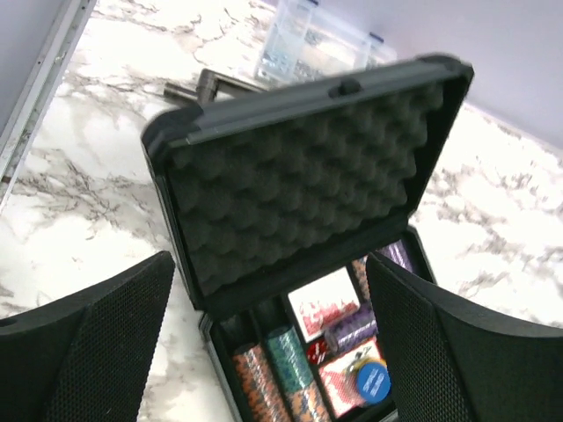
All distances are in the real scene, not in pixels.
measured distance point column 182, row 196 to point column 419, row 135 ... 273 mm
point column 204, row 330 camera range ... 372 mm
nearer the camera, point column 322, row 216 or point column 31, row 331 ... point column 31, row 331
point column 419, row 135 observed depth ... 390 mm
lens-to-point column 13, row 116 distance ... 396 mm
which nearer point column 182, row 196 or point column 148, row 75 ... point column 182, row 196
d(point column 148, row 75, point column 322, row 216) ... 291 mm
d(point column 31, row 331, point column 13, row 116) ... 446 mm
